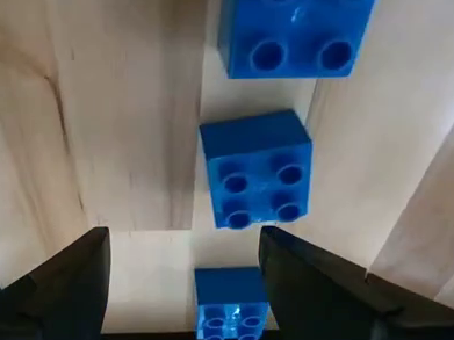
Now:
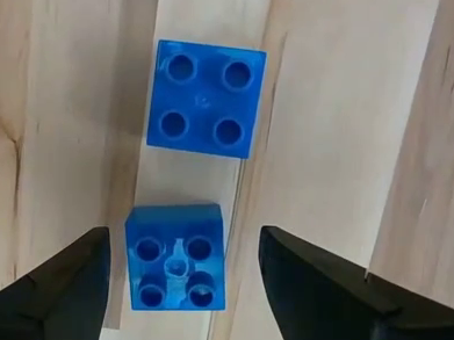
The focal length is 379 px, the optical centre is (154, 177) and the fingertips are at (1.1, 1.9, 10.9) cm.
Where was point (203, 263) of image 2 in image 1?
[293, 185]
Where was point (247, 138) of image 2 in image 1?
[354, 57]
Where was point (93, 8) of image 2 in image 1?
out of view
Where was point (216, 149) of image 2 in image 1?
[316, 74]
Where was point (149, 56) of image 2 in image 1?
out of view
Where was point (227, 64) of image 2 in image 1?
out of view
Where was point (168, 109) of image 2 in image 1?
[263, 39]
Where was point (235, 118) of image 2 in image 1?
[346, 39]
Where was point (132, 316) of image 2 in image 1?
[204, 218]
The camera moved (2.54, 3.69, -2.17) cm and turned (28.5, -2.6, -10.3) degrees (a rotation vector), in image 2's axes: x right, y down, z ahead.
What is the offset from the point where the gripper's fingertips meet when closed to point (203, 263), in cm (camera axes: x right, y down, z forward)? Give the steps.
Same point in image 1: (293, 185)
Lens distortion: small
Corrected for the turn = (293, 185) rotated by (-28.5, 2.6, 10.3) degrees = (315, 429)
Disparity in y = 429 − 263 = 166 px
Pixels from centre = 429 − 177 = 252 px
Depth = (focal length × move down − pixels from centre × move ahead) / disparity = (379 × 3.69 − 252 × (-2.17)) / 166 = (1398.51 − (-546.84)) / 166 = 1945.35 / 166 = 11.7 cm
Right of the camera = (x − centre x) × depth / focal length = (203 − 154) × 11.7 / 379 = 1.5 cm
Down from the camera = (y − centre y) × depth / focal length = (263 − 177) × 11.7 / 379 = 2.7 cm
Offset = (right, down, depth) − fingertips = (1.5, 2.7, 11.7) − (1.1, 1.9, 10.9) = (0.4, 0.8, 0.8) cm
Would closing now pinch that exact spot? maybe
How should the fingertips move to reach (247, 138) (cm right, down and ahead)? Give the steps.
Same point in image 1: (354, 57)
Lens distortion: small
Corrected for the turn = (354, 57) rotated by (-28.5, 2.6, 10.3) degrees = (377, 289)
Disparity in y = 289 − 138 = 151 px
Pixels from centre = 289 − 177 = 112 px
Depth = (focal length × move down − pixels from centre × move ahead) / disparity = (379 × 3.69 − 112 × (-2.17)) / 151 = (1398.51 − (-243.04)) / 151 = 1641.55 / 151 = 10.9 cm
Right of the camera = (x − centre x) × depth / focal length = (247 − 154) × 10.9 / 379 = 2.7 cm
Down from the camera = (y − centre y) × depth / focal length = (138 − 177) × 10.9 / 379 = -1.1 cm
Offset = (right, down, depth) − fingertips = (2.7, -1.1, 10.9) − (1.1, 1.9, 10.9) = (1.6, -3.0, 0.0) cm
Would closing now pinch that exact spot? no
